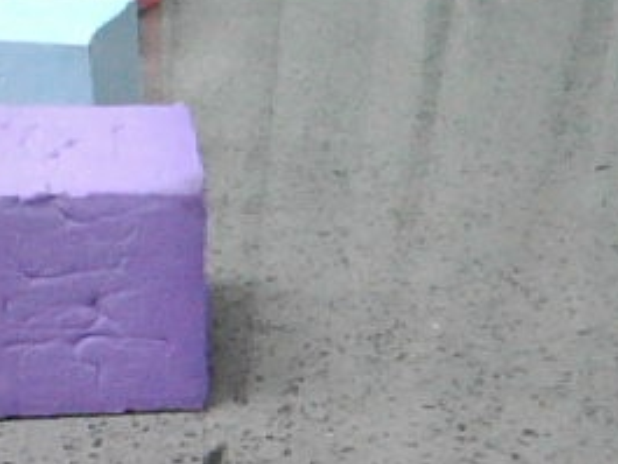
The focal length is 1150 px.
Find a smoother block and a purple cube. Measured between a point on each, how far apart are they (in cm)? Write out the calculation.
Smoother block: pixel (8, 45), depth ≈ 36.1 cm
Purple cube: pixel (75, 199), depth ≈ 25.4 cm
Difference in the image plane ≈ 6.5 cm
Depth difference = 36.1 - 25.4 = 10.7 cm
Distance = √(difference in the image plane² + depth difference²) = √(6.5² + 10.7²) = 12.5 cm
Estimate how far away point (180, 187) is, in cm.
25.6
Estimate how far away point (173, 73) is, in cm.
52.8
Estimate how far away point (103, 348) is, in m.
0.271
